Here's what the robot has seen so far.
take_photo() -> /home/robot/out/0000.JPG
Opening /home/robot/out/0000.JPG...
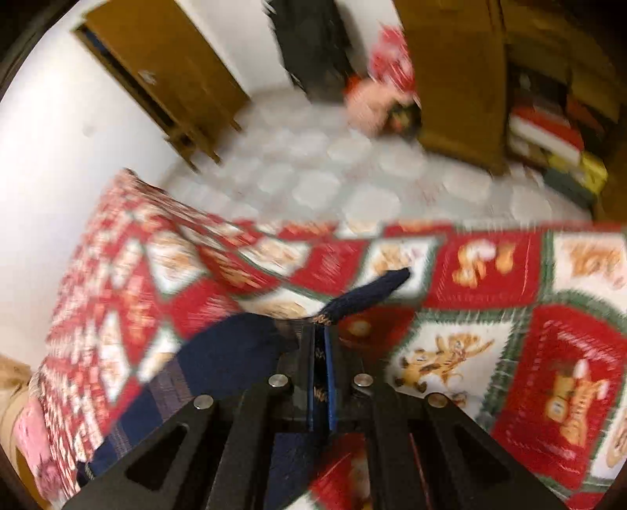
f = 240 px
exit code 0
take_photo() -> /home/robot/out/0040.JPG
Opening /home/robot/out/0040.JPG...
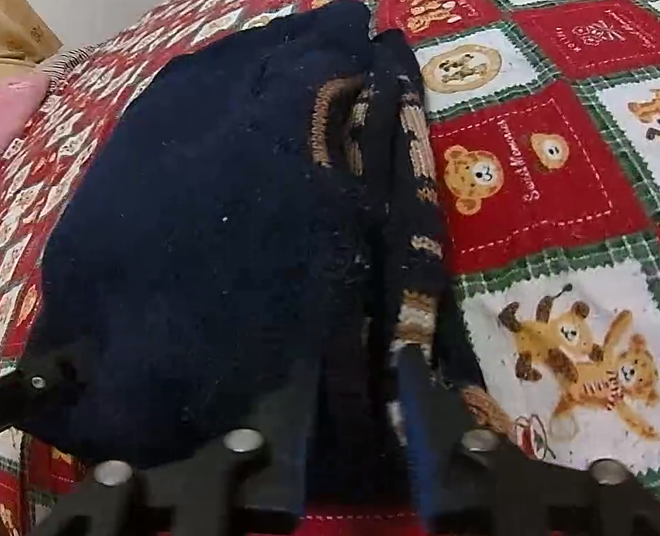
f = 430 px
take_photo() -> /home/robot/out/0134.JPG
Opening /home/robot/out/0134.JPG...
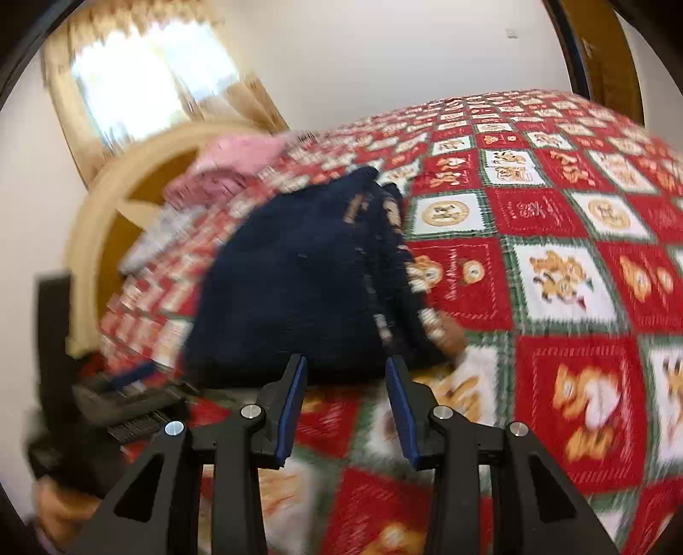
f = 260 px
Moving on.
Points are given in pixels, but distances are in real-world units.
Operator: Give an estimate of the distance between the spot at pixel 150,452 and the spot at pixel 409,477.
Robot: 0.119 m
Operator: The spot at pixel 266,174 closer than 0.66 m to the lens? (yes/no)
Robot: No
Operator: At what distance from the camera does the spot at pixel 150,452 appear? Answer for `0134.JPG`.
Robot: 0.051 m
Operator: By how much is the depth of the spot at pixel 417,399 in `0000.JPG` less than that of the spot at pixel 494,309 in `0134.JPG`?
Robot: 0.081 m
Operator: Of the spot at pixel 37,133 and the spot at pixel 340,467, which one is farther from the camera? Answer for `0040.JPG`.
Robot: The spot at pixel 37,133
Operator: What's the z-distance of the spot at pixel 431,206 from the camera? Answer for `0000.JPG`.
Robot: 0.766 m
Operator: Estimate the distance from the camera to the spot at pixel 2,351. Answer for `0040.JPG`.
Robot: 0.311 m
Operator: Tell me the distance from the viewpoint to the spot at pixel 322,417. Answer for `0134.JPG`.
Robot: 0.155 m
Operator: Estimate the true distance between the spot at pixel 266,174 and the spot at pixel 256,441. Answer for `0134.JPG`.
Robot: 0.988 m
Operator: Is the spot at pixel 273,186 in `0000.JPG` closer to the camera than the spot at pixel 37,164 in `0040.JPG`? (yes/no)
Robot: No
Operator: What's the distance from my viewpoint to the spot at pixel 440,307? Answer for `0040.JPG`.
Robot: 0.137 m
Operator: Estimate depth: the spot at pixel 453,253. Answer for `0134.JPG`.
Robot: 0.200 m
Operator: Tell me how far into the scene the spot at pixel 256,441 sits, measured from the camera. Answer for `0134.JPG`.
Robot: 0.068 m
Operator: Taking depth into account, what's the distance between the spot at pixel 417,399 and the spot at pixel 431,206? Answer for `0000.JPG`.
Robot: 0.835 m
